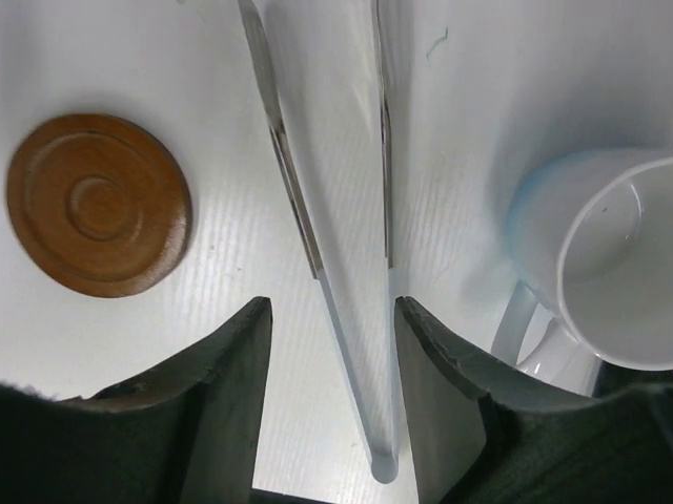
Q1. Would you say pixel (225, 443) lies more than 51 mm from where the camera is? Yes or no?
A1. yes

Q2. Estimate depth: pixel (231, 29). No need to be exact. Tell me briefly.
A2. That's 243 mm.

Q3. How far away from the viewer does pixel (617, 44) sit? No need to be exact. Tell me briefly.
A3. About 233 mm from the camera.

